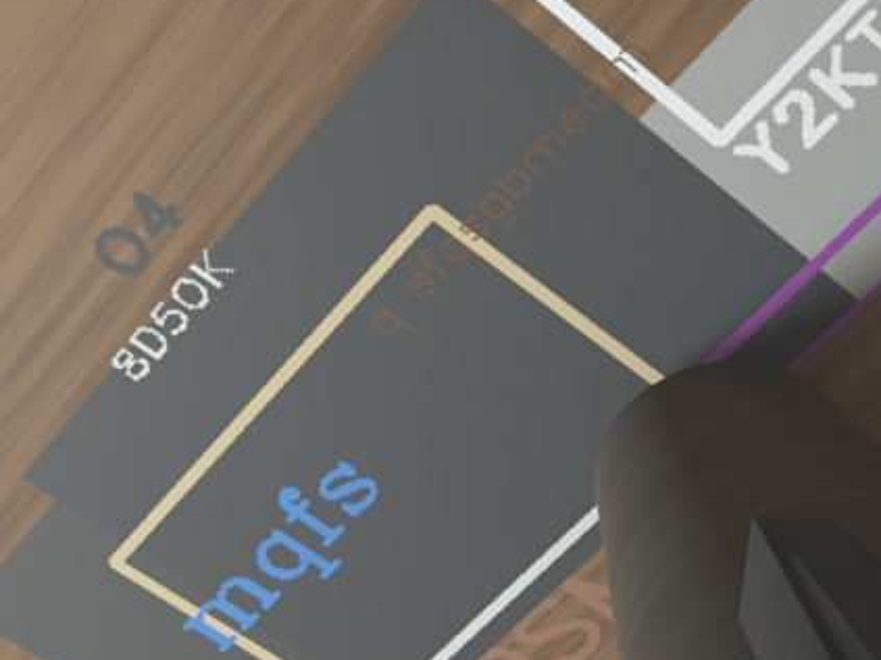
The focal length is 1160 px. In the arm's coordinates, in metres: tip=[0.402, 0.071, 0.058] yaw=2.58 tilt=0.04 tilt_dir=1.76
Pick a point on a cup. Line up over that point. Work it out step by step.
Cup: pixel (707, 494)
Spot straight below the gripper: (328, 145)
Gap right in the picture ≈ 0.067 m
Gap up in the picture ≈ -0.052 m
Picture right, in the arm's axes = (cos(yaw), sin(yaw)) = (cos(2.58), sin(2.58)) = (-0.846, 0.533)
Picture up, in the arm's axes = (-sin(yaw), cos(yaw)) = (-0.533, -0.846)
Move = gap right · picture right + gap up · picture up = 0.067 · (-0.846, 0.533) + (-0.052) · (-0.533, -0.846) = (-0.029, 0.080) m
Goal = tip + move = (0.402, 0.071) + (-0.029, 0.080) = (0.373, 0.151) m
Distance to move = √((-0.029)² + 0.080²) = 0.085 m
Lined up already (within 0.02 m)? 0.085 ≥ 0.02, so no
